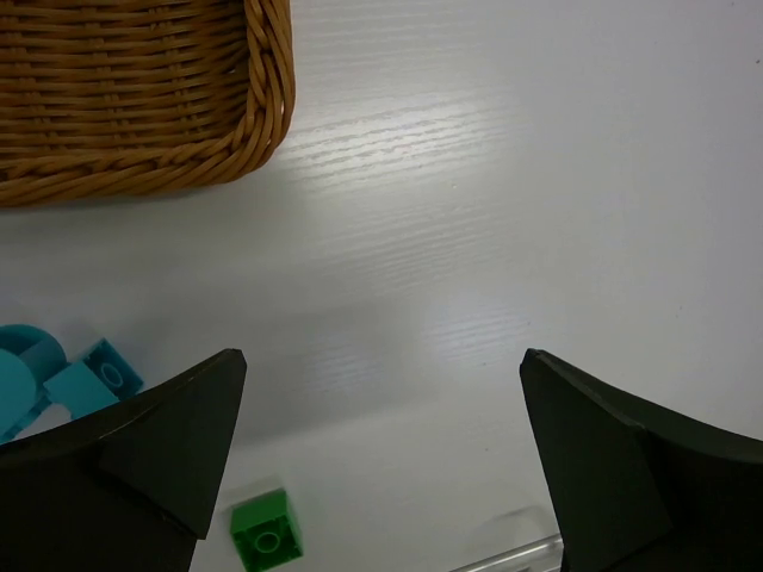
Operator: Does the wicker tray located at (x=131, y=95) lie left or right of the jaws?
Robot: Left
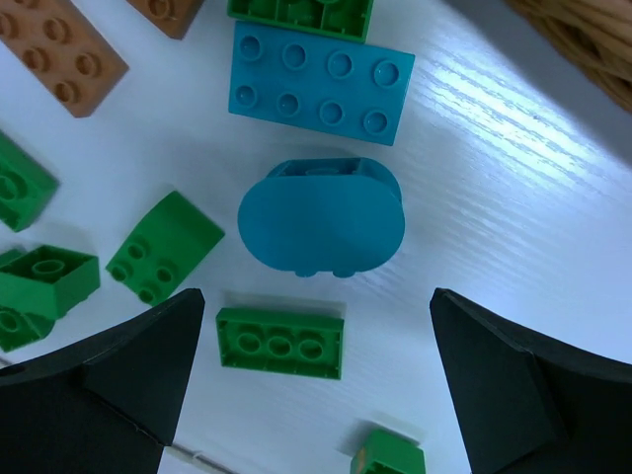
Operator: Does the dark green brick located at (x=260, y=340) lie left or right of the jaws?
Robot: Left
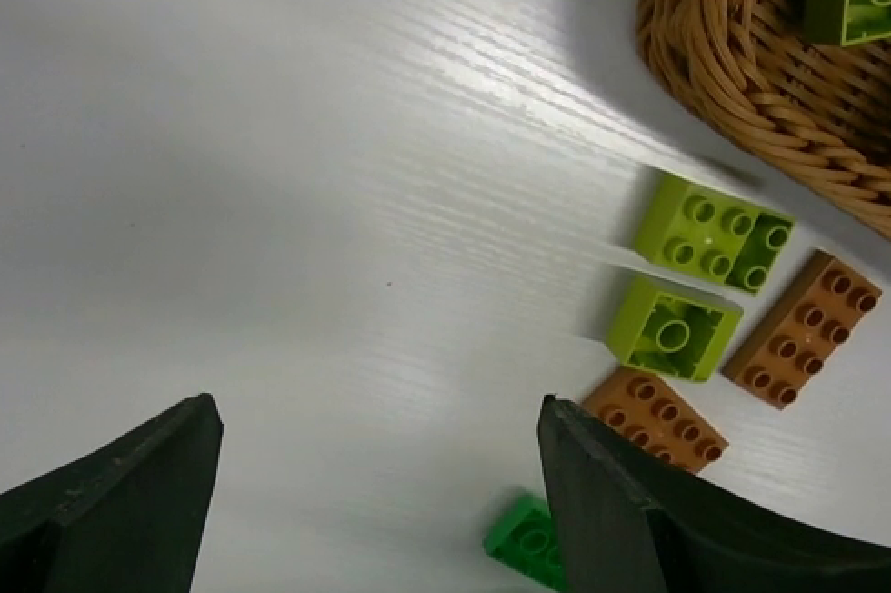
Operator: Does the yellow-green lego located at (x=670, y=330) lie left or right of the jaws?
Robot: Right
